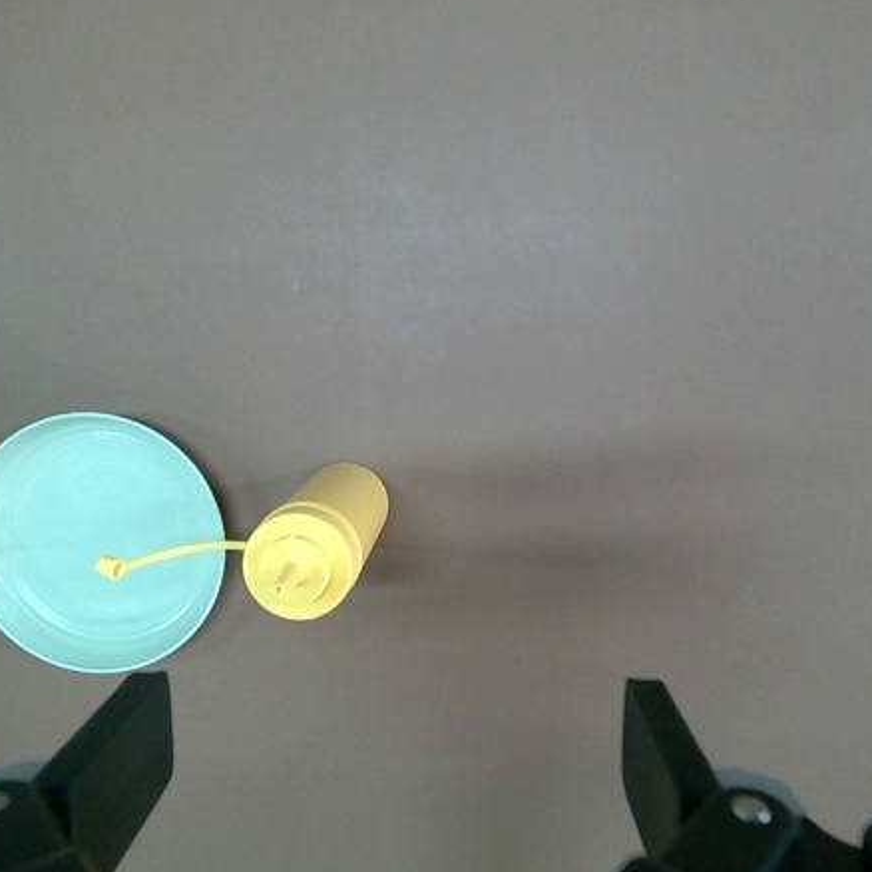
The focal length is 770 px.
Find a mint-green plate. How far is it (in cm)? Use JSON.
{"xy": [80, 488], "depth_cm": 58.0}
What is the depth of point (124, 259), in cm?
57.0
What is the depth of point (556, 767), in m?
0.602
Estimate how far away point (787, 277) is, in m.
0.559
